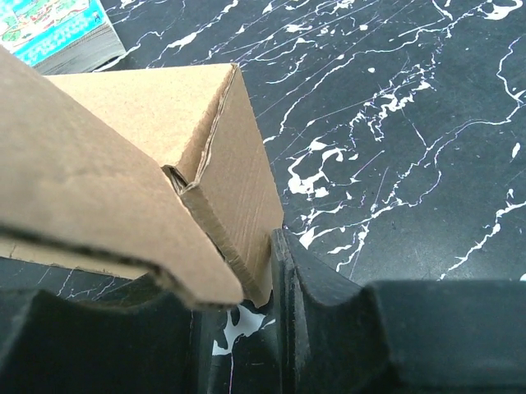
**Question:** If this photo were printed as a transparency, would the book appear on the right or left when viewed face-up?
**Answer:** left

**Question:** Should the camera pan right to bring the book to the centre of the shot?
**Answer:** no

